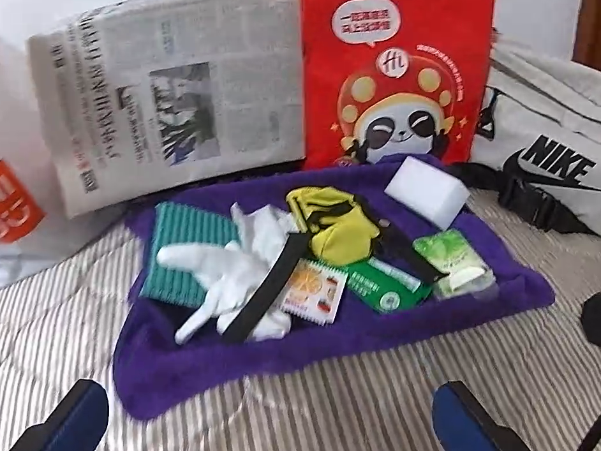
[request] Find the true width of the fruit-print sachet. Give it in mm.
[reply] 46 mm, roughly.
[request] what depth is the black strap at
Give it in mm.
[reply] About 312 mm.
